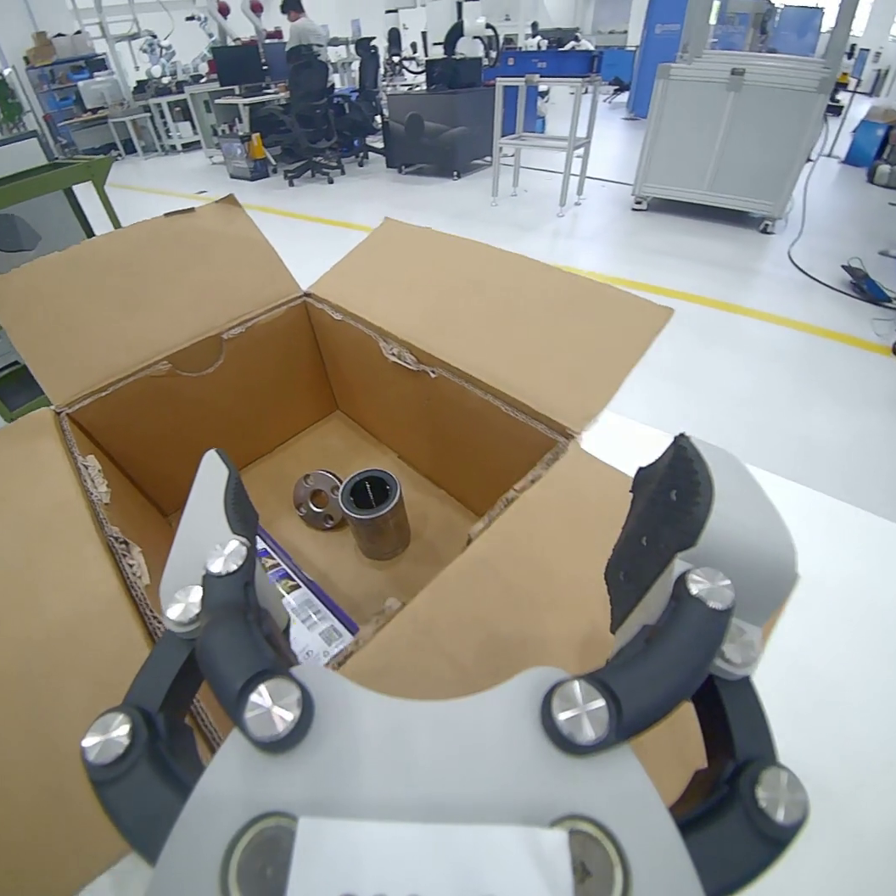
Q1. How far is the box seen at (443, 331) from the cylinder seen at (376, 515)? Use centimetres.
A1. about 15.4 centimetres

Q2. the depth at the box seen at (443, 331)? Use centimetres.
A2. about 31.8 centimetres

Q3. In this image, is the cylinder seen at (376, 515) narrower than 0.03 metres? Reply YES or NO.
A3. NO

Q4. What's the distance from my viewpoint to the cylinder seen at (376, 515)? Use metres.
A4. about 0.324 metres

